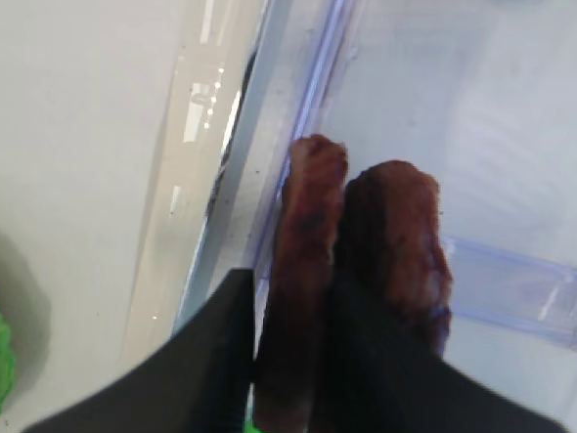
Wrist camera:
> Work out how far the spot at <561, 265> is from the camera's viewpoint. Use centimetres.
I'd estimate 21.1 centimetres.
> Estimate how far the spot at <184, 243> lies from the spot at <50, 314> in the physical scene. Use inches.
2.4 inches
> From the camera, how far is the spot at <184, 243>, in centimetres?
Maybe 19.4 centimetres.
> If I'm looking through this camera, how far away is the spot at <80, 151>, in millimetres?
180 millimetres from the camera.
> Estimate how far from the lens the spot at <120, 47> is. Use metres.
Around 0.171 metres.
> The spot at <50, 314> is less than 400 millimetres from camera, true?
Yes.
